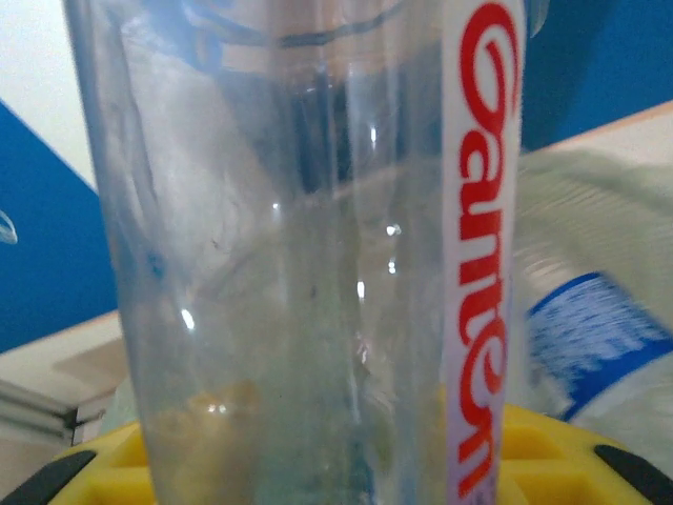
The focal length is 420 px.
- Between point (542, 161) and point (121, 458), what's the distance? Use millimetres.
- approximately 198 millimetres
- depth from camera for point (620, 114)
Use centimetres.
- approximately 38.9 centimetres
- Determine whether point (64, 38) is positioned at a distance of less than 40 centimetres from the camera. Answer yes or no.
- yes
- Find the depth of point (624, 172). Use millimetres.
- approximately 174 millimetres
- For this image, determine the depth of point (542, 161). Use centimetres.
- approximately 19.3 centimetres
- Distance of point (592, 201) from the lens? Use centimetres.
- approximately 18.5 centimetres
